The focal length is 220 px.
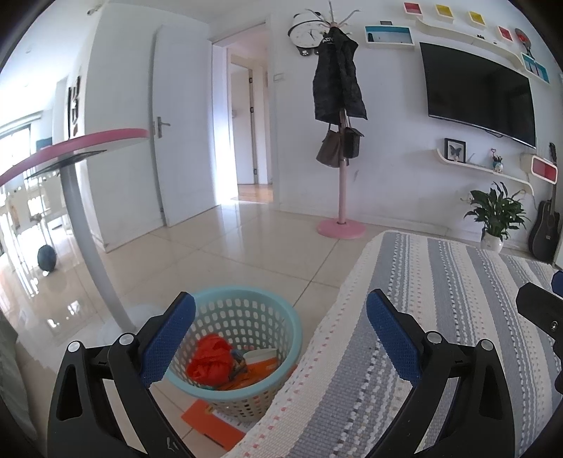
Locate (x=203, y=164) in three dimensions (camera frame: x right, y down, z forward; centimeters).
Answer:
(-84.3, -73.6, 214.8)

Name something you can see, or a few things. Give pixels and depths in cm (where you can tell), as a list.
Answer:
- potted plant [496,218]
- guitar [543,229]
- wall TV [478,94]
- orange card [208,421]
- light blue perforated basket [243,299]: 47.8 cm
- crumpled red bag [209,363]: 37.5 cm

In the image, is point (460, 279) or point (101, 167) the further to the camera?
point (101, 167)

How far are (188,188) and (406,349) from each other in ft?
7.402

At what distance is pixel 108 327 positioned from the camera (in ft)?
2.182

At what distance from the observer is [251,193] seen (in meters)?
2.916

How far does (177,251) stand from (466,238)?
2290mm

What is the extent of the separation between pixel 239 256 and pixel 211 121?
66.02 inches

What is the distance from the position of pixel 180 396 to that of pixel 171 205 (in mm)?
1775

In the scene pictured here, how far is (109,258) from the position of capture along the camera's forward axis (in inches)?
52.95

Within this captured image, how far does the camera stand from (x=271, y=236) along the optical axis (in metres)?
1.599

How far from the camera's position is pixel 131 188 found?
1527mm

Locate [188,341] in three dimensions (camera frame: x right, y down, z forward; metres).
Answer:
(-0.211, 0.244, 0.416)

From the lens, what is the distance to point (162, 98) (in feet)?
4.836

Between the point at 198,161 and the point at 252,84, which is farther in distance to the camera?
the point at 252,84

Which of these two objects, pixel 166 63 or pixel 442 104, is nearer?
pixel 442 104

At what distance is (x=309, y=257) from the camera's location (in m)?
1.298

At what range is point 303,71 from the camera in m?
1.476
